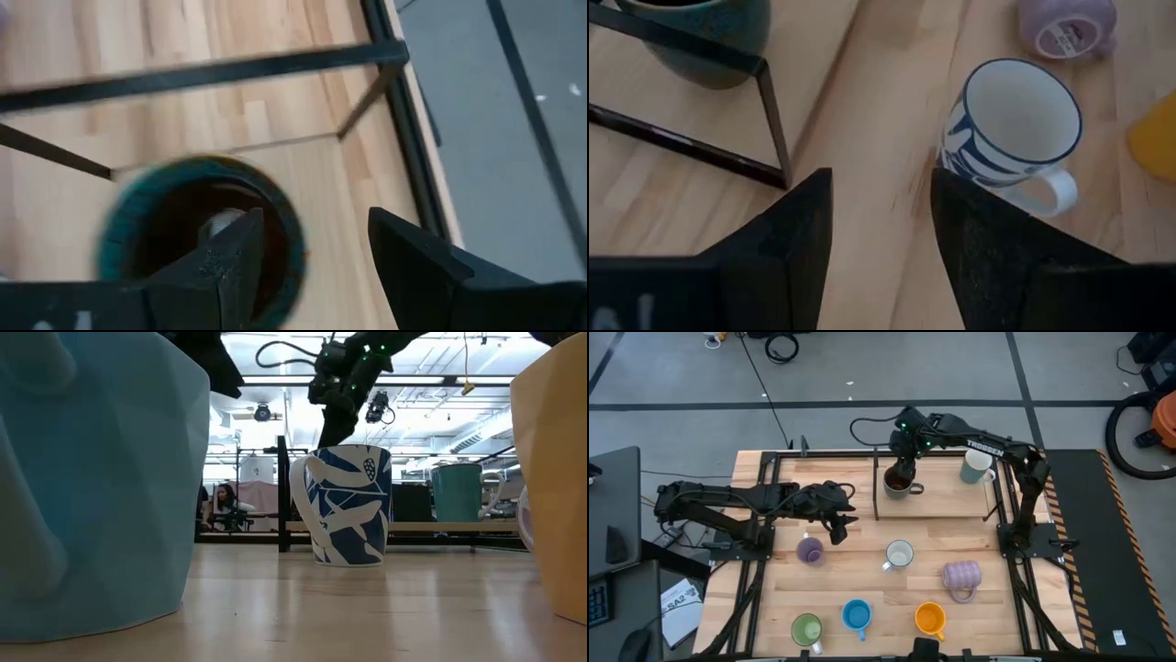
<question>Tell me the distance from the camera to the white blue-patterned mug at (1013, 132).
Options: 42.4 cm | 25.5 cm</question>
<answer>25.5 cm</answer>
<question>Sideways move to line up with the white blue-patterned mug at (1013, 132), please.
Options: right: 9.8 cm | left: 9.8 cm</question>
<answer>right: 9.8 cm</answer>
